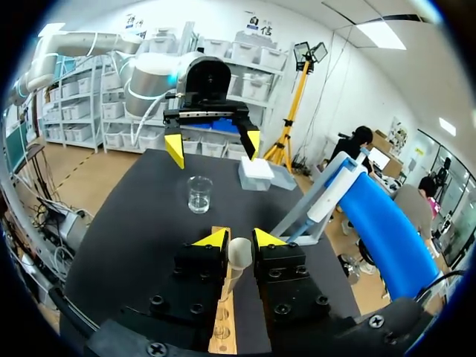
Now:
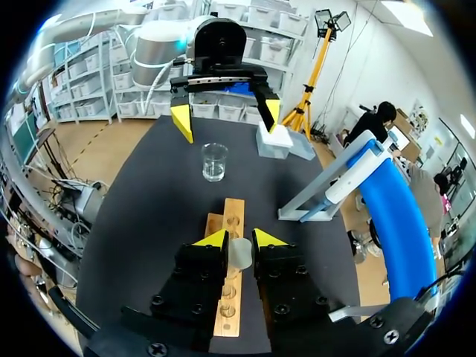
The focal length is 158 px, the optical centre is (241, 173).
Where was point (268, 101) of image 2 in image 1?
[249, 132]
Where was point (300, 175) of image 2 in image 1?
[283, 204]
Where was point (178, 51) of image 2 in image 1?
[169, 85]
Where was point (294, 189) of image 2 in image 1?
[277, 217]
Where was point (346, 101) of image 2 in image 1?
[325, 131]
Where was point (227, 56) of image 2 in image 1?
[213, 93]
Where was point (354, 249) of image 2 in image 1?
[346, 271]
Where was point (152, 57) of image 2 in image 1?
[145, 89]
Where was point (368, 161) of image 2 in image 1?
[344, 177]
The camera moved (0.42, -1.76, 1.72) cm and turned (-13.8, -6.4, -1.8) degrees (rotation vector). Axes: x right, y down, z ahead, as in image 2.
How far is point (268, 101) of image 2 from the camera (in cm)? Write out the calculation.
Same point in image 1: (249, 132)
Lens distortion: too large to triangulate
Depth by eye ≈ 17.0 cm
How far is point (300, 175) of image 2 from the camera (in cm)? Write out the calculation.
Same point in image 1: (283, 204)
Lens distortion: small
Without the rotation = (283, 204) rotated by (13.8, 6.4, 1.8) degrees = (301, 168)
Disparity in y = 168 - 175 = -7 px, too small to triangulate
Depth by eye ≈ 49.3 cm
